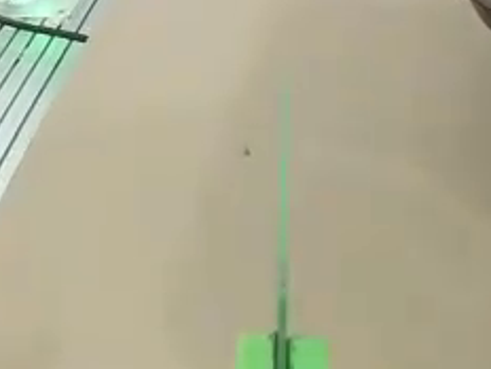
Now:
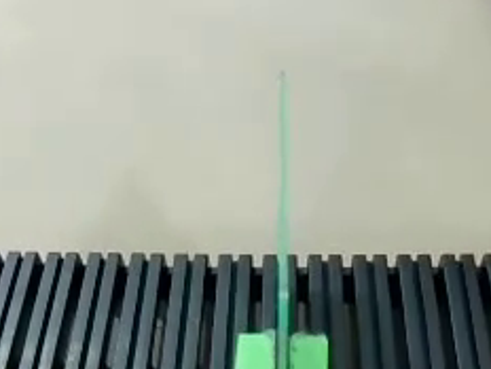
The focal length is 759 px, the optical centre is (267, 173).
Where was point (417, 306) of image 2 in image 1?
out of view
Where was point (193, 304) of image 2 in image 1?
out of view
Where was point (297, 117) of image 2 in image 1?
[425, 343]
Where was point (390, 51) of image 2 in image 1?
out of view
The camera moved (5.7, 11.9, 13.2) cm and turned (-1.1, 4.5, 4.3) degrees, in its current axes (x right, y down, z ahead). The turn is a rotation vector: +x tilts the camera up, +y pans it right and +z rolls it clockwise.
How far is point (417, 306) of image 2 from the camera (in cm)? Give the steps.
Match in image 1: out of view, so can't triangulate
Estimated depth ~ 25.0 cm
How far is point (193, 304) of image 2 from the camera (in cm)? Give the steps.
Match in image 1: out of view, so can't triangulate
Estimated depth ~ 25.3 cm
